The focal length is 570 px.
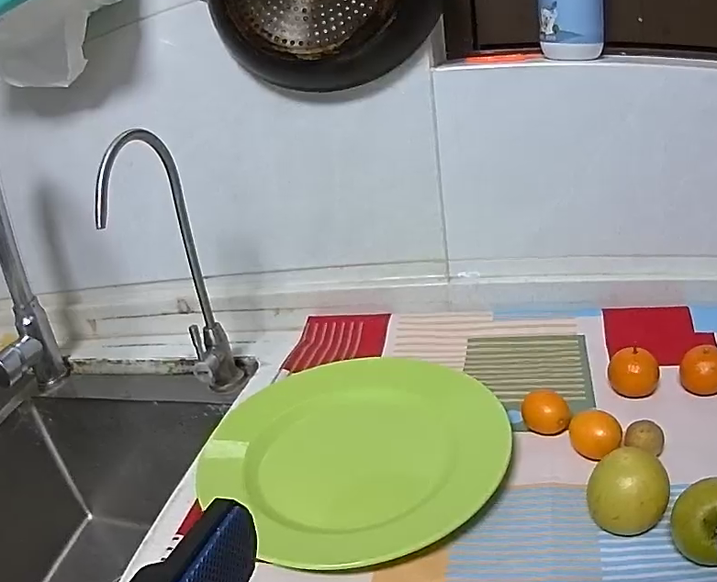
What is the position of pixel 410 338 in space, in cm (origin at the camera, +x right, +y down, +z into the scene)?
(4.9, 4.4, 52.8)

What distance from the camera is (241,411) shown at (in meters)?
0.439

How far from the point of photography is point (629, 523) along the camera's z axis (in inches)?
10.30

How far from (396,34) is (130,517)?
1.464 ft

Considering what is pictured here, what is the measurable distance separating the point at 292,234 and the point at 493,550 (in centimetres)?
38.5

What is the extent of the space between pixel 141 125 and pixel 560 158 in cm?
43.8

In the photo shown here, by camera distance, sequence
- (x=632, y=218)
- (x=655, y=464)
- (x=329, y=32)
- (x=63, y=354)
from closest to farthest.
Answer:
(x=655, y=464) < (x=329, y=32) < (x=632, y=218) < (x=63, y=354)

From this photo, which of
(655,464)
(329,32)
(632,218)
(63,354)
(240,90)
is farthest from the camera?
(63,354)

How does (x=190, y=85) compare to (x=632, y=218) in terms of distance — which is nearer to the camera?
(x=632, y=218)

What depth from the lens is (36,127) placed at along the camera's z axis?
61.3 centimetres

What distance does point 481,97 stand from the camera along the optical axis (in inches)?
18.80

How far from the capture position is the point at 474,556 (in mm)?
287

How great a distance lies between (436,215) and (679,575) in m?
0.385

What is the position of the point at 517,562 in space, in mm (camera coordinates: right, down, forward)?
(83, 150, 277)

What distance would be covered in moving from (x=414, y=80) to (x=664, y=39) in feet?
0.835

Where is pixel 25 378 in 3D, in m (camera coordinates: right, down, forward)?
(-0.442, 0.098, 0.639)

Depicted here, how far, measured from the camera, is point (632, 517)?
260 millimetres

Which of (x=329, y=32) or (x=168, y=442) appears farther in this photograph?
(x=168, y=442)

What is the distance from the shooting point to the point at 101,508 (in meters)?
0.417

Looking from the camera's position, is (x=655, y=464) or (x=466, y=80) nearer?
(x=655, y=464)

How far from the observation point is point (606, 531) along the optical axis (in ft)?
0.920

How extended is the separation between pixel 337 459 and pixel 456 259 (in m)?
0.247

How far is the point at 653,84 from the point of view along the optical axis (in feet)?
1.402
